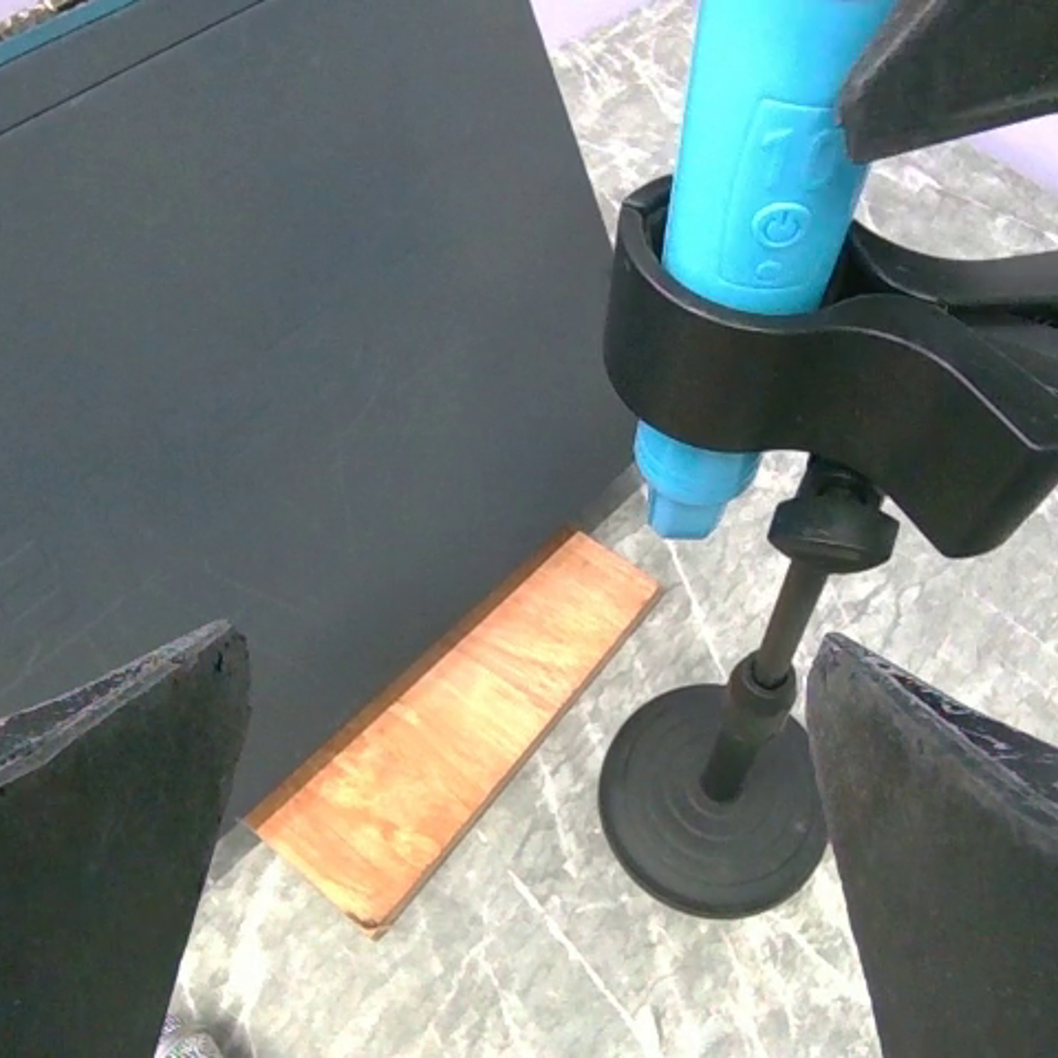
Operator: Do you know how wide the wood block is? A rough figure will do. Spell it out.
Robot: Seven centimetres.
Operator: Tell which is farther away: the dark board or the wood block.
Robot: The wood block.
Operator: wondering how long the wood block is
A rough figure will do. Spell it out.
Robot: Twenty-two centimetres.
